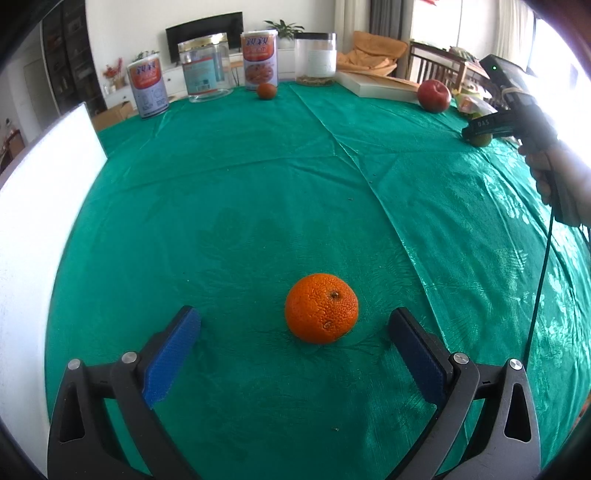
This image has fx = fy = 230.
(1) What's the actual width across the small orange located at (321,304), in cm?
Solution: 3.2
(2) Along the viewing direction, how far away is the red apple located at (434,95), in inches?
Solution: 11.0
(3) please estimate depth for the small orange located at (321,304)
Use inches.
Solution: 3.5
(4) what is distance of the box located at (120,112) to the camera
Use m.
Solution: 1.590
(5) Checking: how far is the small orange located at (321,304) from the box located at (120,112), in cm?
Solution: 278.0
